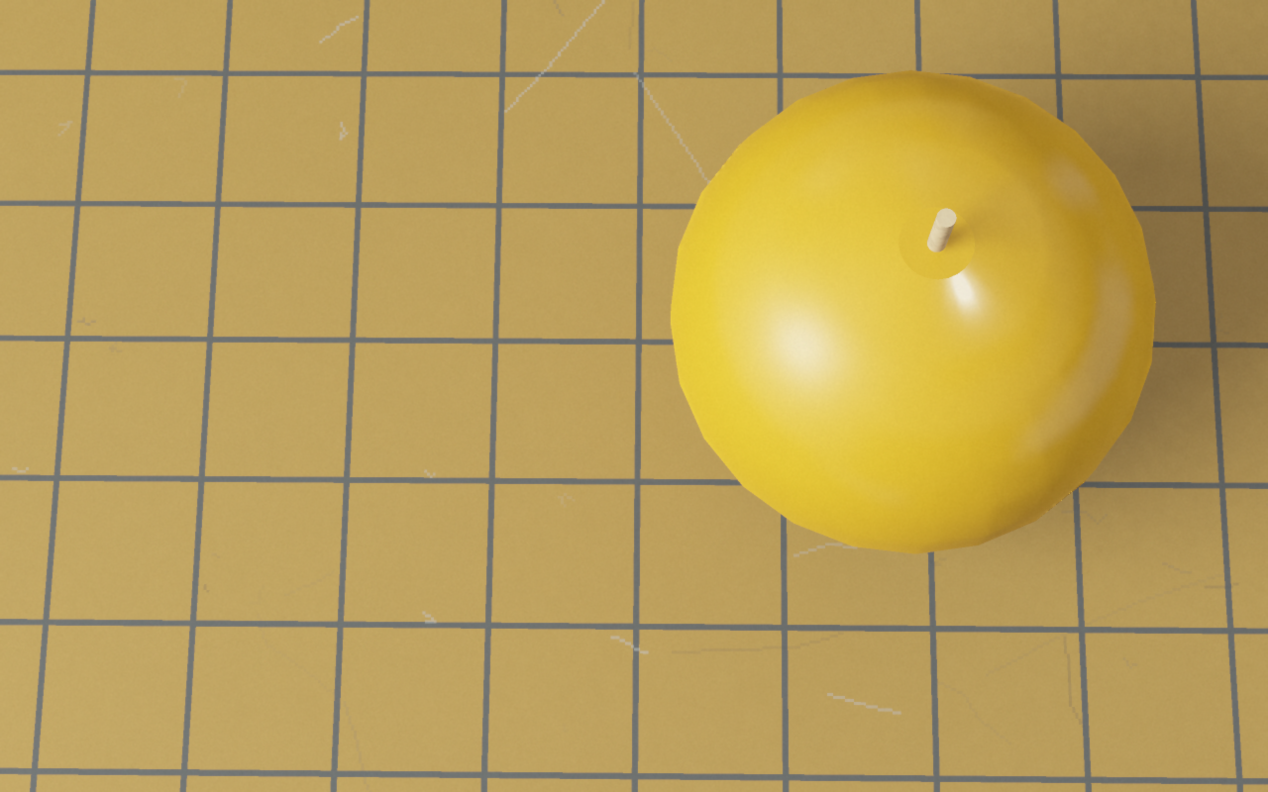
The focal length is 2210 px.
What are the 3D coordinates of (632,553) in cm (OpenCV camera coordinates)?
(0.0, 2.5, 34.5)

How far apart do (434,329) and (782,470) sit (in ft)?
0.25

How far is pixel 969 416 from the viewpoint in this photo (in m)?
0.29

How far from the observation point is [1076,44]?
0.37 metres

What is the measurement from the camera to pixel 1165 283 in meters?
0.36

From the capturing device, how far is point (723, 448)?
0.31 m

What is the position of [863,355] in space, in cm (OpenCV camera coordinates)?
(3.0, -0.5, 29.0)

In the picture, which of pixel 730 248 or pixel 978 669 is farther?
pixel 978 669

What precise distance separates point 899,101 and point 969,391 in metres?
0.04

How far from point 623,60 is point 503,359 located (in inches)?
2.16

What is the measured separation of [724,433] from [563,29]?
0.09 meters

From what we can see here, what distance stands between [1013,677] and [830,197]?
8.9cm

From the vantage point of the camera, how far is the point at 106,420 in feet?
1.15

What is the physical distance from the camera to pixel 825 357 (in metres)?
0.29

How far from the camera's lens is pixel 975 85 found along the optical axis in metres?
0.31

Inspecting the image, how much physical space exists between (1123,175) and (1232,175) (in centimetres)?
1.8

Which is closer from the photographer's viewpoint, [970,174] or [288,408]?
[970,174]

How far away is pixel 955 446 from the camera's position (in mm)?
293

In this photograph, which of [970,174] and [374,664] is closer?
[970,174]

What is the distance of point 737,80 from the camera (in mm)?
365

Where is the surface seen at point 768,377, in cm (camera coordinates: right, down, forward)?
(1.8, -0.2, 29.7)
